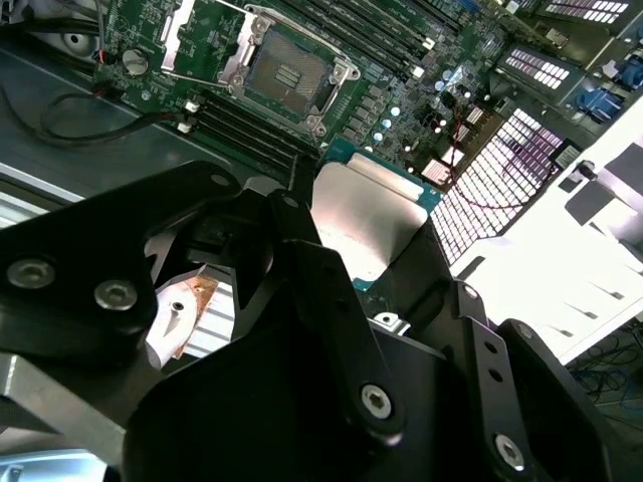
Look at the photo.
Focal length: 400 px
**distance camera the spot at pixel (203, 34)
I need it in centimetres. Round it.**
30

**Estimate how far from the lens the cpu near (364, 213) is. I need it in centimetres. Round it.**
15

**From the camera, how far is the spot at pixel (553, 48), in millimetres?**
252

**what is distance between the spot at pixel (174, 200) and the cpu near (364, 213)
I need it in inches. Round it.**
3

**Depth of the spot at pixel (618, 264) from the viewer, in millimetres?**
475

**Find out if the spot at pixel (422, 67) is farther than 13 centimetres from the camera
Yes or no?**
yes

